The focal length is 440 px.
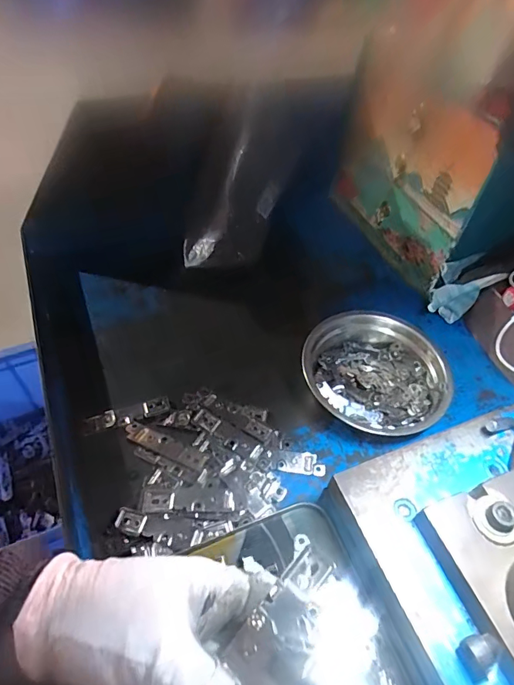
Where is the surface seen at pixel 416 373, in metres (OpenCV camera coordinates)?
(0.169, 0.032, 0.464)

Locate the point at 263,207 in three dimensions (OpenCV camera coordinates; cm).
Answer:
(0.8, -17.8, 57.8)

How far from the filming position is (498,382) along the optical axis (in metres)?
0.501

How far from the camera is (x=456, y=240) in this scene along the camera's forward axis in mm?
486

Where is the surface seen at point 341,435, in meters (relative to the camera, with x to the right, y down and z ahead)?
(0.086, 0.094, 0.447)

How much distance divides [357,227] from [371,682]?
1.836 ft

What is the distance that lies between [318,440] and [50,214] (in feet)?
1.482

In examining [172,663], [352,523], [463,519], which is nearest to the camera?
[172,663]

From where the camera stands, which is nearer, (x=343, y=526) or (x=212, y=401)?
(x=343, y=526)

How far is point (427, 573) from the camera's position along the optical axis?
281 mm

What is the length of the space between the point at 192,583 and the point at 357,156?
0.526m

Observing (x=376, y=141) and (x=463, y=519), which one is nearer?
(x=463, y=519)

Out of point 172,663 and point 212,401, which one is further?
point 212,401

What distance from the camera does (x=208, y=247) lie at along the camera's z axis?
1.720 feet

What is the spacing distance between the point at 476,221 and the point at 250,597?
427 millimetres

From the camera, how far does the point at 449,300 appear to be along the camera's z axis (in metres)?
0.510

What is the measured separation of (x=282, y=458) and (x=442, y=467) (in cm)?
15.3

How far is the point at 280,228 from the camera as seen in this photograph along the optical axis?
25.70 inches

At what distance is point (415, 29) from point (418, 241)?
8.76 inches

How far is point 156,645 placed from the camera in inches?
8.10

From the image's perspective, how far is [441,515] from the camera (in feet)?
0.915

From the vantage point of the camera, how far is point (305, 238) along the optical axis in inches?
26.65

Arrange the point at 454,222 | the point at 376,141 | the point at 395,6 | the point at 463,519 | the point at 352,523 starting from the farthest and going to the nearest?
the point at 376,141 > the point at 454,222 > the point at 395,6 > the point at 352,523 > the point at 463,519
